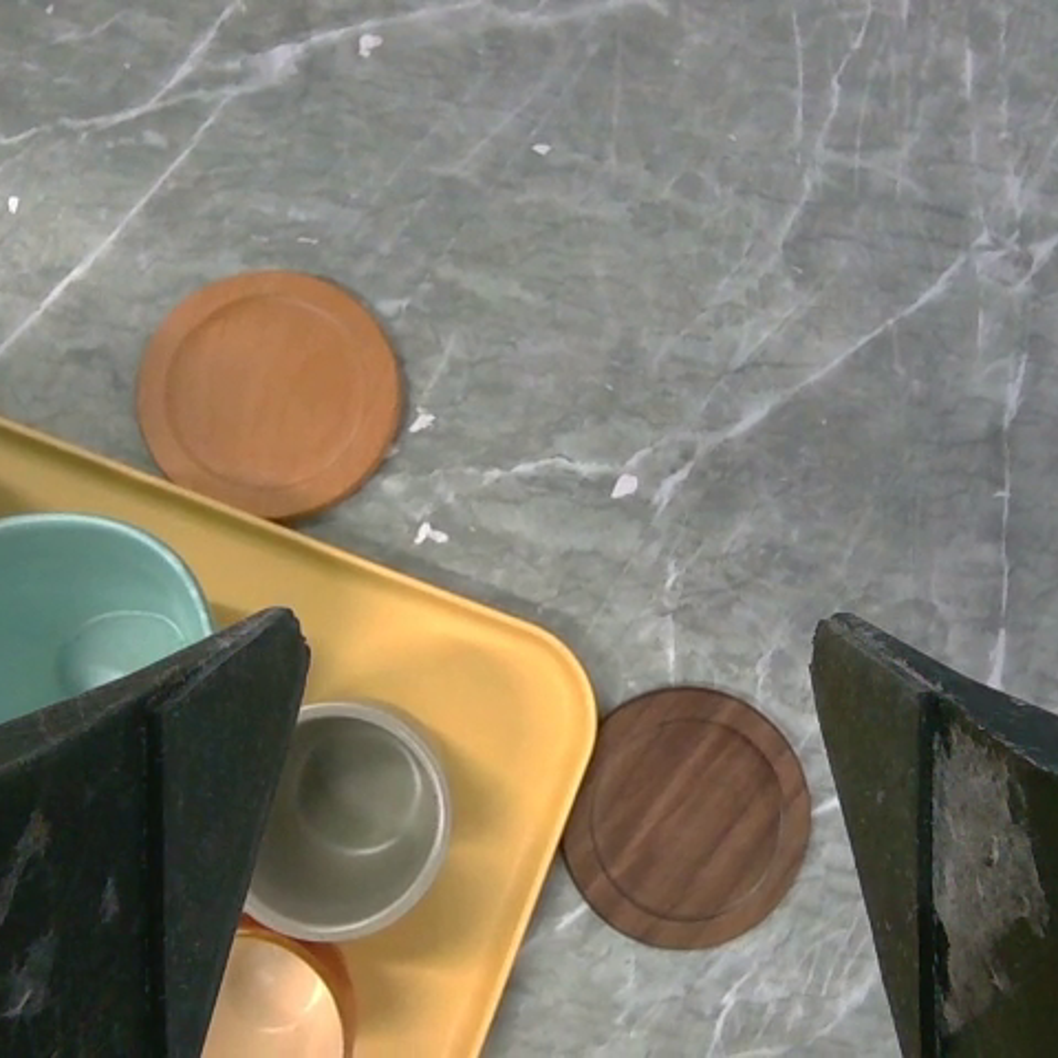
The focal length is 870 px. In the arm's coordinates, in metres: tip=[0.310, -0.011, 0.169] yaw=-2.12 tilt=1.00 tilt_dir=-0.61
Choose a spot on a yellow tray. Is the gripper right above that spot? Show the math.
Yellow tray: at (492, 684)
Spot straight below the gripper: (539, 620)
Gap right in the image ≈ -0.016 m
Gap up in the image ≈ -0.022 m
Image right, in the arm's axes = (cos(yaw), sin(yaw)) = (cos(-2.12), sin(-2.12)) = (-0.522, -0.853)
Image up, in the arm's axes = (-sin(yaw), cos(yaw)) = (0.853, -0.522)
Move = gap right × image right + gap up × image up = -0.016 × (-0.522, -0.853) + (-0.022) × (0.853, -0.522) = (-0.010, 0.025) m
Goal = tip + move = (0.310, -0.011) + (-0.010, 0.025) = (0.300, 0.014) m
Distance to move = √((-0.010)² + 0.025²) = 0.027 m
Lined up (within 0.02 m)? 0.027 ≥ 0.02, so no
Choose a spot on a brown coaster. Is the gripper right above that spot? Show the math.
Brown coaster: at (693, 821)
Spot straight below the gripper: (539, 620)
Gap right in the image ≈ 0.056 m
Gap up in the image ≈ -0.070 m
Image right, in the arm's axes = (cos(yaw), sin(yaw)) = (cos(-2.12), sin(-2.12)) = (-0.522, -0.853)
Image up, in the arm's axes = (-sin(yaw), cos(yaw)) = (0.853, -0.522)
Move = gap right × image right + gap up × image up = 0.056 × (-0.522, -0.853) + (-0.070) × (0.853, -0.522) = (-0.089, -0.011) m
Goal = tip + move = (0.310, -0.011) + (-0.089, -0.011) = (0.221, -0.022) m
Distance to move = √((-0.089)² + (-0.011)²) = 0.090 m
Lined up (within 0.02 m)? 0.090 ≥ 0.02, so no
